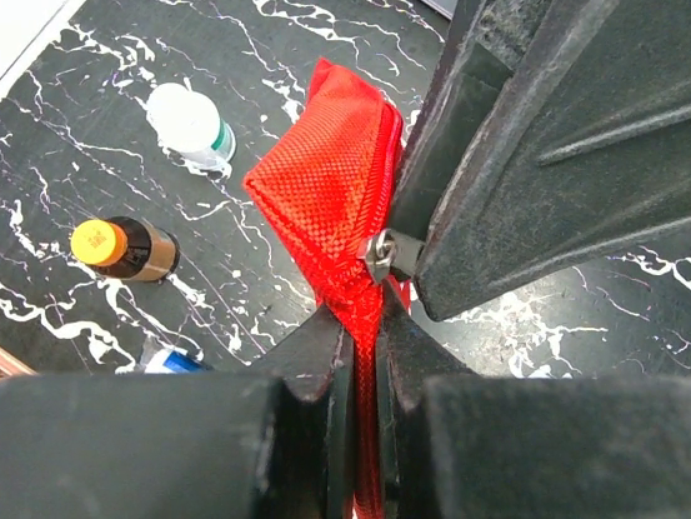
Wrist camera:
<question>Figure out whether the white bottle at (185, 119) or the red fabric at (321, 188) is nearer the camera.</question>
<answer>The red fabric.</answer>
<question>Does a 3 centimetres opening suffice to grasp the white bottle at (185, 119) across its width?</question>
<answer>No.</answer>
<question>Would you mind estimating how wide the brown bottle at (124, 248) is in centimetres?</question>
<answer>4.1 centimetres.</answer>
